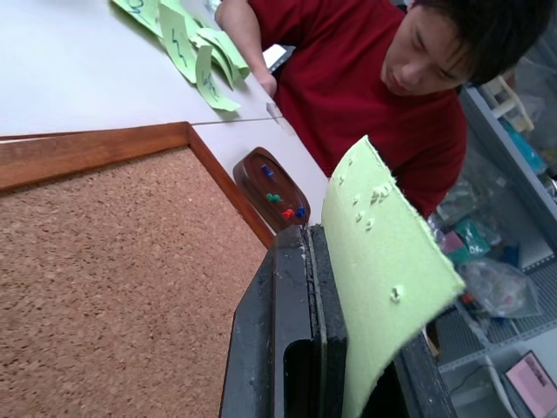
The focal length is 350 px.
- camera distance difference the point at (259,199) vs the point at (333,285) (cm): 24
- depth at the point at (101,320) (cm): 13
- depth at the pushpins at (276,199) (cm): 32
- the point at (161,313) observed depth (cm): 15
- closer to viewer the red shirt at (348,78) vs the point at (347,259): point at (347,259)
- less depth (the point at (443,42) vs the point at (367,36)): point at (443,42)
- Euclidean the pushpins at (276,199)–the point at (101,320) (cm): 21
